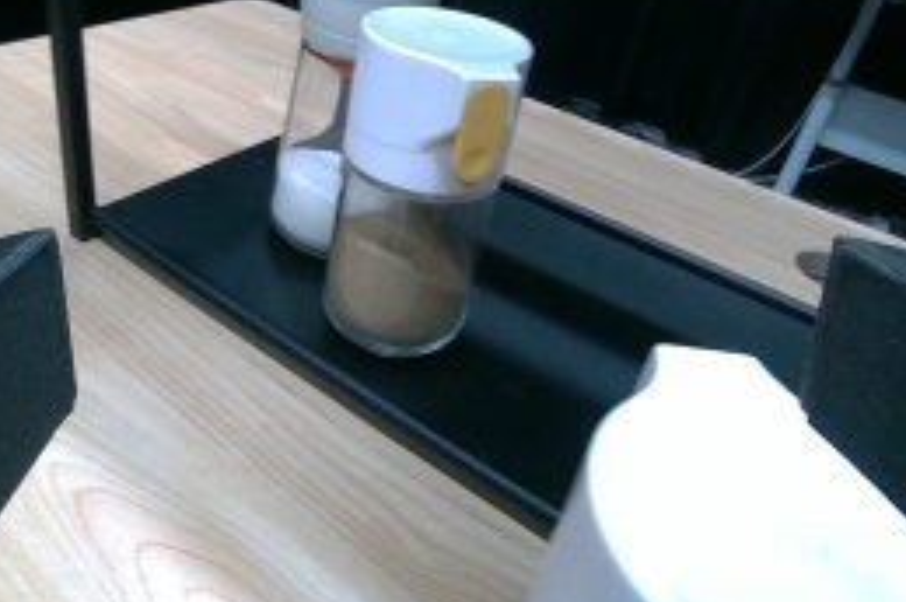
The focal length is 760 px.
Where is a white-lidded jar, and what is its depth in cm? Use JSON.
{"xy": [442, 57], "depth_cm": 23.7}
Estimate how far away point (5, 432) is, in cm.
7.7
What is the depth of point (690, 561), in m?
0.100
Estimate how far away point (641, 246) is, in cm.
40.0
